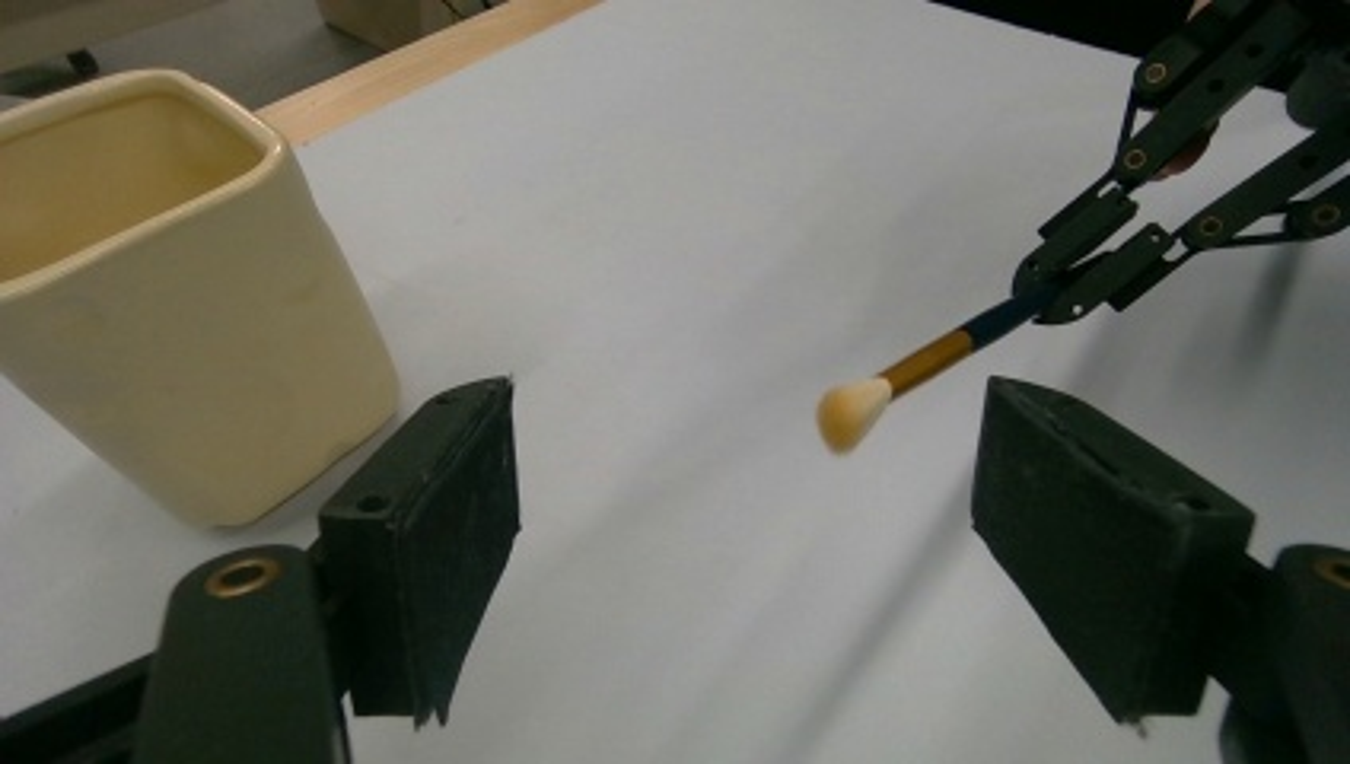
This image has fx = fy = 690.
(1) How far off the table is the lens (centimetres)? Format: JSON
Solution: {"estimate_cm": 20.7}
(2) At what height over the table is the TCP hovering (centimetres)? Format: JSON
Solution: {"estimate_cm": 11.5}
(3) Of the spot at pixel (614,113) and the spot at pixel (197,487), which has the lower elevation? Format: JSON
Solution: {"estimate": "spot at pixel (614,113)"}
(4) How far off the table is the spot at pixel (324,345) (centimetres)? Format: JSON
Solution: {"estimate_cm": 5.4}
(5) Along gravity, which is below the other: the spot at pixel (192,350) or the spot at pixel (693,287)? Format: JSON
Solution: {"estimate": "spot at pixel (693,287)"}
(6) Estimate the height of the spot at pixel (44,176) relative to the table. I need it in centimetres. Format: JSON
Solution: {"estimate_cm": 9.4}
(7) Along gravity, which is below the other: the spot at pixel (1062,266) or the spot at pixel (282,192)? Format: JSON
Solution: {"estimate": "spot at pixel (1062,266)"}
